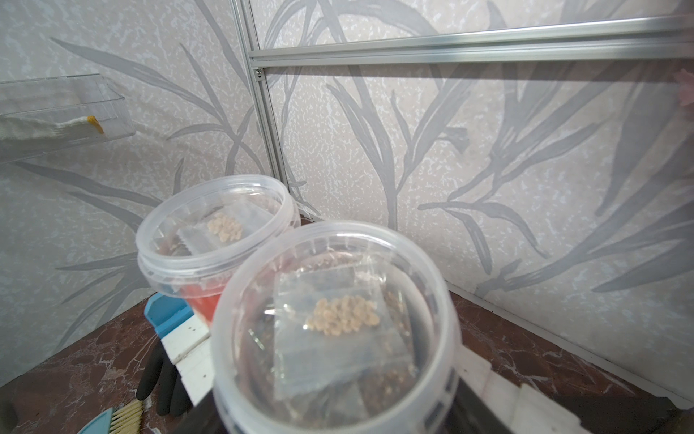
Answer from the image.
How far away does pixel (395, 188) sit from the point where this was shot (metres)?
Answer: 0.515 m
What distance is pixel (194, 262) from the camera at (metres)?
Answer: 0.091 m
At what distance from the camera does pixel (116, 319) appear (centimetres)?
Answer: 50.0 cm
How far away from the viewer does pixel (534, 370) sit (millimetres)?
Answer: 361 mm
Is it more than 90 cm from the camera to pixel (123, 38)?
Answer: Nope
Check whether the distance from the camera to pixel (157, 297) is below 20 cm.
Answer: Yep
